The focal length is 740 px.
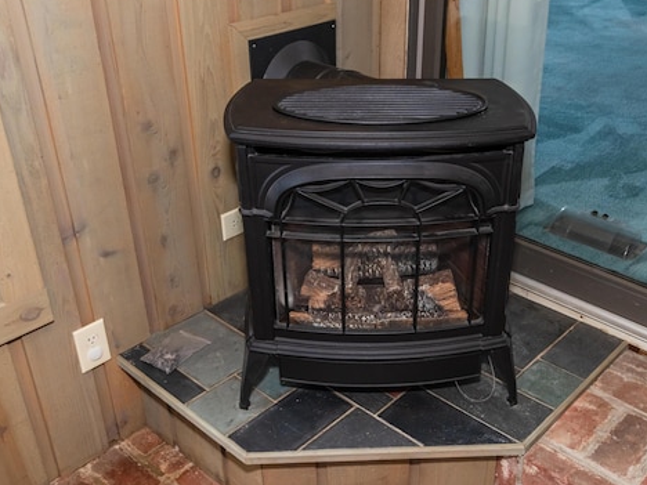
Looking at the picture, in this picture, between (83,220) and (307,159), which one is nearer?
(307,159)

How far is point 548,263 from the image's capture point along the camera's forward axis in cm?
226

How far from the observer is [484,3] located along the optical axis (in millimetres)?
2172

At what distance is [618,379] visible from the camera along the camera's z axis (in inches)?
79.5

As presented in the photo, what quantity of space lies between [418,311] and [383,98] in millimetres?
508

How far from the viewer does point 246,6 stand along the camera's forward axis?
1970 mm

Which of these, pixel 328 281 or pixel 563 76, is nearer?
pixel 328 281

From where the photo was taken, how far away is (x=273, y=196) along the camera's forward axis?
158 cm

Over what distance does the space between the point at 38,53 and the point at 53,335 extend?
680mm

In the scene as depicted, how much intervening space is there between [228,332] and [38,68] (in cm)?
87

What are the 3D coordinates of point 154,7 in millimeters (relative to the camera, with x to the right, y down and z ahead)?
(-401, -558, 1799)

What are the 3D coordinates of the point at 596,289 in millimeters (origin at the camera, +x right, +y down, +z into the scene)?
(812, 140, 2167)

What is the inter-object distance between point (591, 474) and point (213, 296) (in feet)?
3.80

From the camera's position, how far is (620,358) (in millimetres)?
2095

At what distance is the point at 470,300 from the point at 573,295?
24.6 inches

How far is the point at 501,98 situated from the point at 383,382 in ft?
2.37

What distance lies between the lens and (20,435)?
189 cm

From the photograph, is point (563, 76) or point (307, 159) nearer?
point (307, 159)

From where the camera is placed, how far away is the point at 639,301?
82.1 inches

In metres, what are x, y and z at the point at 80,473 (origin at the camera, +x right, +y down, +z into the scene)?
(-0.66, 0.63, 2.05)

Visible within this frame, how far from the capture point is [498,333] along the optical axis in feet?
5.80
